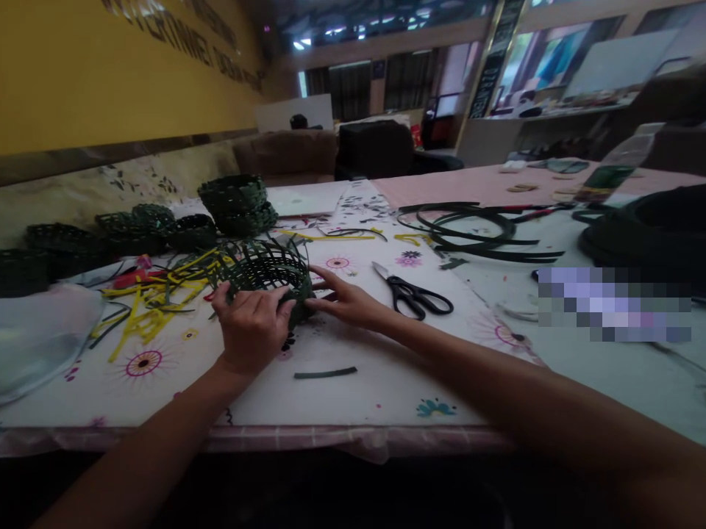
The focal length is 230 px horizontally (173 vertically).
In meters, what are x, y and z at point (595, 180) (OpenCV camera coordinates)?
(0.589, -0.277, 0.731)

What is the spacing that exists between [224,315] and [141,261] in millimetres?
514

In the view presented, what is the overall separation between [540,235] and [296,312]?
2.018 feet

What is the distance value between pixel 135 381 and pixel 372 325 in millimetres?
361

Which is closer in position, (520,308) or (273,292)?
(273,292)

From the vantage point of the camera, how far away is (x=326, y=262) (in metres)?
0.529

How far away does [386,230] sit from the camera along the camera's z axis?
26.34 inches

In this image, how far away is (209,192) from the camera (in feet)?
1.782

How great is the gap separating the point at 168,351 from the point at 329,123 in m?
3.283

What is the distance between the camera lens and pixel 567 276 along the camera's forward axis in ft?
1.528

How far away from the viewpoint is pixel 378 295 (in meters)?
0.430

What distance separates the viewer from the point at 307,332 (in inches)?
14.18

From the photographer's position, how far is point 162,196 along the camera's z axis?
92.0 centimetres

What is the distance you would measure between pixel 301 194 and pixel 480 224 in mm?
681

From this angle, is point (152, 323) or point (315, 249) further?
point (315, 249)

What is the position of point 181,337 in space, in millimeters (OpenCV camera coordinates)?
(-293, 167, 335)

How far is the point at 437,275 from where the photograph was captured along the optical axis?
19.24 inches

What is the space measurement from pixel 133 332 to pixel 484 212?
935 mm

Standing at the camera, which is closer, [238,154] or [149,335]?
[149,335]

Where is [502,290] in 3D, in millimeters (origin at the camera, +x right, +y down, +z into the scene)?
(248, 61, 460)

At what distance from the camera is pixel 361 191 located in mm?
1006

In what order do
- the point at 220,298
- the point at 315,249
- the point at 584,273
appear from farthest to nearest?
the point at 315,249 → the point at 584,273 → the point at 220,298

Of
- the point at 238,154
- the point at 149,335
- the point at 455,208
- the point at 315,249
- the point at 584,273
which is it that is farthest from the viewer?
the point at 238,154
